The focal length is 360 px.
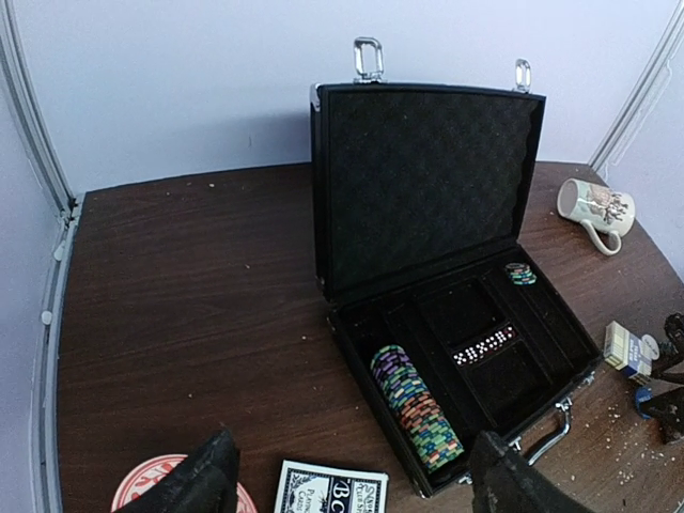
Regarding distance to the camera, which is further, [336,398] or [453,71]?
[453,71]

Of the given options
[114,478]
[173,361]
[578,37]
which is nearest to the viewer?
[114,478]

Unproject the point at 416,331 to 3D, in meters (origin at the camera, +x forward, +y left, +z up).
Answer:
(0.377, -0.070, -0.069)

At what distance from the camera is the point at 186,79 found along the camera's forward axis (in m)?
0.386

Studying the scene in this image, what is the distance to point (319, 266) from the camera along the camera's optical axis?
35.0 centimetres

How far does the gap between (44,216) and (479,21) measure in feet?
2.331

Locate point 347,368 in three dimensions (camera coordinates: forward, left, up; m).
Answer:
(0.352, 0.003, -0.102)

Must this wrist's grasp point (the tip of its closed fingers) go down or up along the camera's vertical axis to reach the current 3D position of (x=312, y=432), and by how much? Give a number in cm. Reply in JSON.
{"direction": "down", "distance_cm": 9.9}

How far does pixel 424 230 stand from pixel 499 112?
159 millimetres

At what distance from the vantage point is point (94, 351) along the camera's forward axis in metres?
0.305

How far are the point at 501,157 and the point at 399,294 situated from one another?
20.4 centimetres

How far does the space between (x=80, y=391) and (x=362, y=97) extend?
383 millimetres

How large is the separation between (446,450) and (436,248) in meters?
0.225

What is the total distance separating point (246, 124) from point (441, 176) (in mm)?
289

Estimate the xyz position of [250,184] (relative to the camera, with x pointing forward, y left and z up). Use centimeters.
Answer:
(49.7, 14.4, 11.9)

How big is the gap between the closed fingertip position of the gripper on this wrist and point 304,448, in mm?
234

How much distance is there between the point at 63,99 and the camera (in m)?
0.331

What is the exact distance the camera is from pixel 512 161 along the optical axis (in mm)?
401

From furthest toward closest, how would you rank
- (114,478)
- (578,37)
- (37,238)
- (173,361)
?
(578,37), (37,238), (173,361), (114,478)

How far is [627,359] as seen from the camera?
1.291ft

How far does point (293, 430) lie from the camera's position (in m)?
0.304

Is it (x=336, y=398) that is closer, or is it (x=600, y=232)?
(x=336, y=398)

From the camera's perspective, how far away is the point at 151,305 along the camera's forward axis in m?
0.353

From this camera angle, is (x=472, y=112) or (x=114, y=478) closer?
(x=114, y=478)

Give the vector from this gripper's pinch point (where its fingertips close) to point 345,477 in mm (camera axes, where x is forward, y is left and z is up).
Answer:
(174, 5, -123)

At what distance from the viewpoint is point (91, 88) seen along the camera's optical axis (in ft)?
1.110

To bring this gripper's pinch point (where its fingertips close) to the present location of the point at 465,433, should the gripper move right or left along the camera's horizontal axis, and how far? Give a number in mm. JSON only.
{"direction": "right", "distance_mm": 109}
